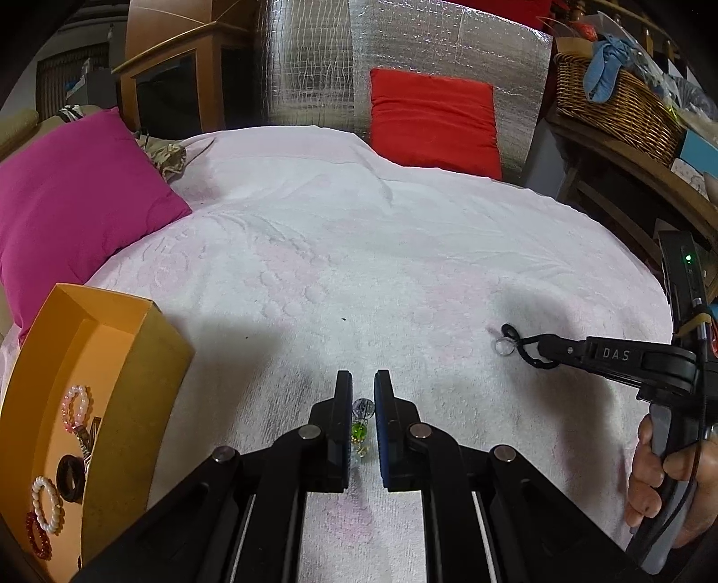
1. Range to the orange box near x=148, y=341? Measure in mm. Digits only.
137
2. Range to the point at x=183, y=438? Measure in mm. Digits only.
147
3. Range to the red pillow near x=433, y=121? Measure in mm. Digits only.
638
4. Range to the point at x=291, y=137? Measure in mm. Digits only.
496
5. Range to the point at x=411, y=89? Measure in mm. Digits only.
642
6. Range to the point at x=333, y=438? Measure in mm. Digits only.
77
